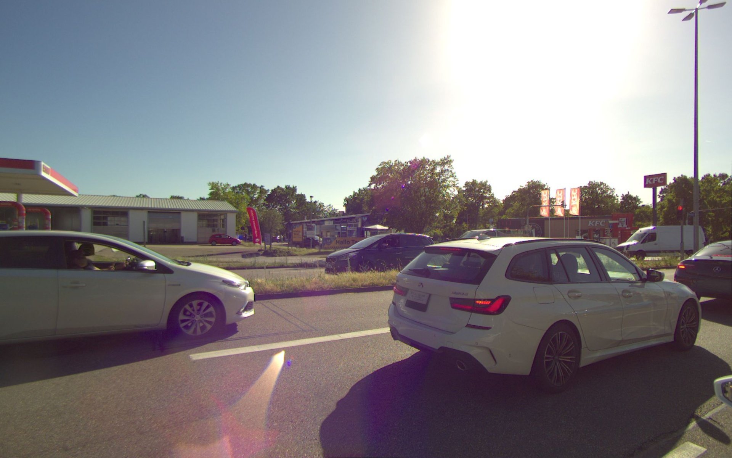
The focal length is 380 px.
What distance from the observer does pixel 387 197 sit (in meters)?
31.1

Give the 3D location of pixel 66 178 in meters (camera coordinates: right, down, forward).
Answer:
(-27.94, -4.71, 34.65)

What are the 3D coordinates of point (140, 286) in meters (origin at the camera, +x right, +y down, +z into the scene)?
(-2.93, 0.67, 4.82)

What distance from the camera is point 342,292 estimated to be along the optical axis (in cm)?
919

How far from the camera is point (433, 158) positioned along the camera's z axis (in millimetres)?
33674

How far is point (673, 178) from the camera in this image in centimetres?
5886

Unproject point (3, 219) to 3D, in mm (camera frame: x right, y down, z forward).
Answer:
(-27081, -882, 27808)

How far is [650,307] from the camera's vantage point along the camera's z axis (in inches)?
179

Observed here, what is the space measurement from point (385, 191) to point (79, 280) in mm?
30620

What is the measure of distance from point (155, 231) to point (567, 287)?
185 feet

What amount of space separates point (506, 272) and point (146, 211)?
5567 centimetres

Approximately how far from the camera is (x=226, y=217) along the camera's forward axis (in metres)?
54.6

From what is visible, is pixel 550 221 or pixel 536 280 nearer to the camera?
pixel 536 280

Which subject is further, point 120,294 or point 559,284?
point 120,294

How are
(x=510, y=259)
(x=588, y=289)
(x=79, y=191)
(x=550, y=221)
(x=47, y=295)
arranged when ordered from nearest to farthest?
(x=510, y=259), (x=588, y=289), (x=47, y=295), (x=79, y=191), (x=550, y=221)

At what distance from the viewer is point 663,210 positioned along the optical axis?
2335 inches

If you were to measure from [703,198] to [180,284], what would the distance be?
8550 cm

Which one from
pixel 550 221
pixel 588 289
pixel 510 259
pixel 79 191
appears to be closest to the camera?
pixel 510 259

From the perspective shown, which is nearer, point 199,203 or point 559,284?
point 559,284

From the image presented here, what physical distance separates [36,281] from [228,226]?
53109mm

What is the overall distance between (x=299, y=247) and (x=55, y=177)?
66.6ft

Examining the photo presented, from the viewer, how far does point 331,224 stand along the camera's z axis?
52681 mm

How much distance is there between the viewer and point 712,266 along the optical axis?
773cm
